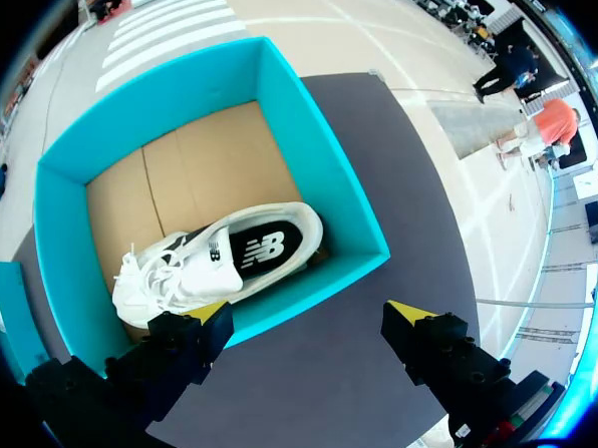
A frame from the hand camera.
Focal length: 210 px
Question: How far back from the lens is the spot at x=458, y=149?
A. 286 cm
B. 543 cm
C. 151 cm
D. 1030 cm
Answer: C. 151 cm

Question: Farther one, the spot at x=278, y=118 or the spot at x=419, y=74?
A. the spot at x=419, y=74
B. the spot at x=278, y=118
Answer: A. the spot at x=419, y=74

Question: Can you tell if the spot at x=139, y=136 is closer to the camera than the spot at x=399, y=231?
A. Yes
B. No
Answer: A. Yes

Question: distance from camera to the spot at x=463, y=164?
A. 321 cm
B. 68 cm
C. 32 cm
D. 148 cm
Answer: D. 148 cm

